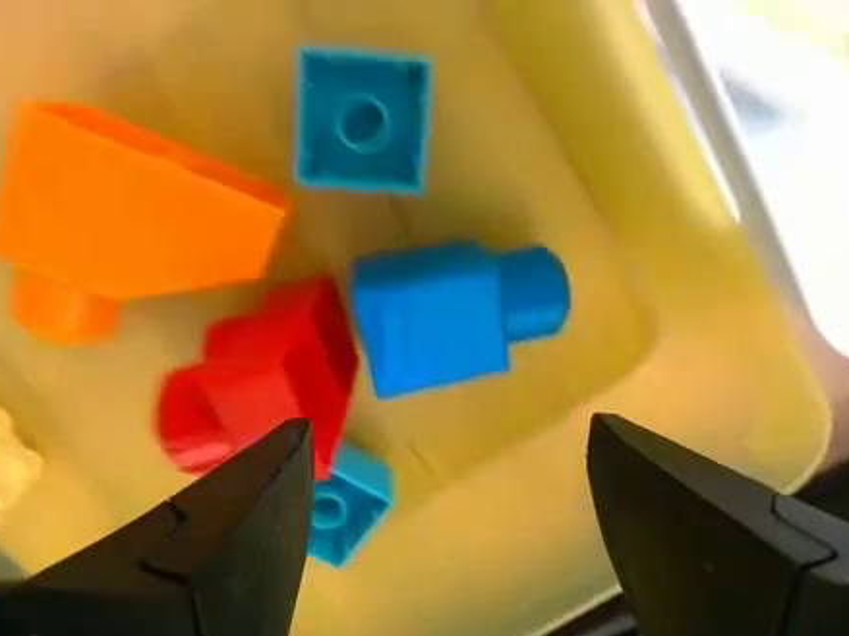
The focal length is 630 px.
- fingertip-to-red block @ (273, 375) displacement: 38 mm left, then 3 mm up, then 27 mm forward
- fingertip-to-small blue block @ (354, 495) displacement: 27 mm left, then 58 mm down, then 73 mm forward
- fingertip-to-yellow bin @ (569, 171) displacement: 37 mm right, then 39 mm up, then 95 mm forward
